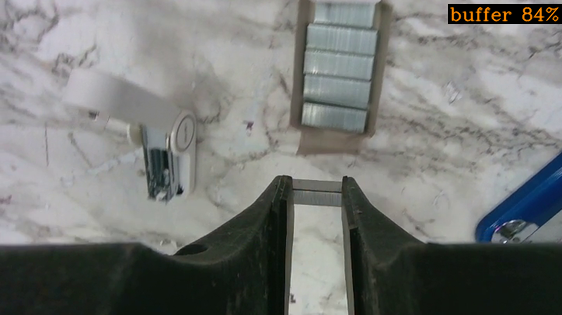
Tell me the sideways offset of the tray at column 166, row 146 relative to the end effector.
Left 8.6cm

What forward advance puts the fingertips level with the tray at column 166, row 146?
3.6cm

